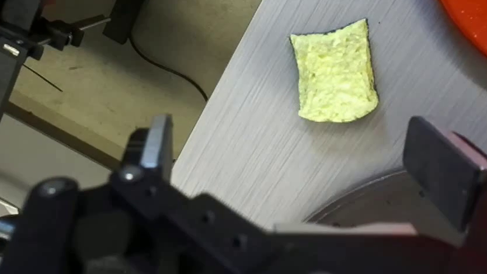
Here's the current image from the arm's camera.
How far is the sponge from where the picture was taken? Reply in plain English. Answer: 11.7 in from the camera.
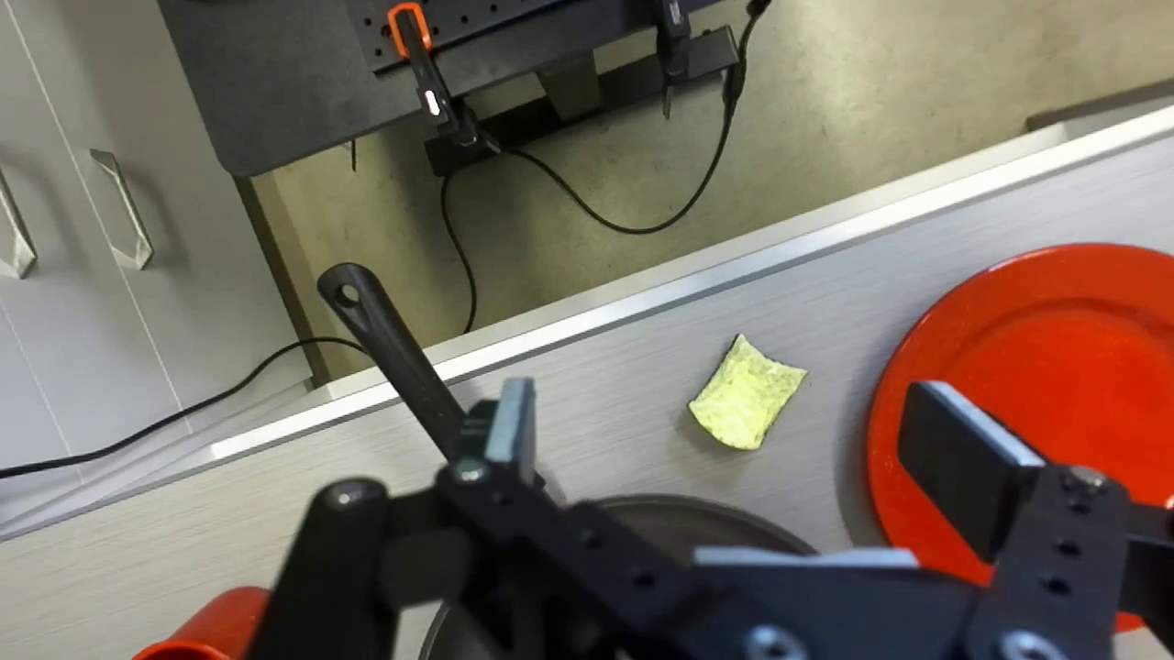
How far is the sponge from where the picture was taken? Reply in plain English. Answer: 17.4 in from the camera.
